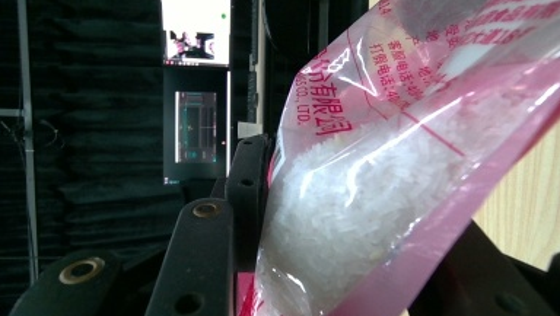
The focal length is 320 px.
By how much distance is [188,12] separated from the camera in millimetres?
1851

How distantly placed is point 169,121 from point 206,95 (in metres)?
0.264

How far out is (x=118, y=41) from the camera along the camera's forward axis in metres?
2.172

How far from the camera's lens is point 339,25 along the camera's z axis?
4.326 feet

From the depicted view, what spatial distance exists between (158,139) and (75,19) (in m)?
0.951

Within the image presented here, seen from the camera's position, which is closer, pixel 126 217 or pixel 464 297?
pixel 464 297

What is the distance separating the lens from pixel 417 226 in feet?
0.191

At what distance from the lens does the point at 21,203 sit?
7.286 ft

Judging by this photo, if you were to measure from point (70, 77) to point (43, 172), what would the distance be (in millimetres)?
684

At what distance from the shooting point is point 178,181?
1900 mm

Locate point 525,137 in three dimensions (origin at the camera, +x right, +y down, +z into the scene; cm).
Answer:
(4.1, -0.3, 5.2)

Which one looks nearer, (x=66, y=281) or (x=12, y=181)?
(x=66, y=281)

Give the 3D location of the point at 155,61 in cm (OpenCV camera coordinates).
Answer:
(-85.7, -66.1, 219.8)

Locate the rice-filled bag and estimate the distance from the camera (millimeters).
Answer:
[385,169], 64 millimeters

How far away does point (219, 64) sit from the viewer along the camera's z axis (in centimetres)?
188.8

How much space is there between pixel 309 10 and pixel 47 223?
89.06 inches

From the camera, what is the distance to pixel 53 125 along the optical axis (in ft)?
7.165

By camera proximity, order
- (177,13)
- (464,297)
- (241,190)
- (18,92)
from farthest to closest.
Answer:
(18,92) > (177,13) > (241,190) > (464,297)
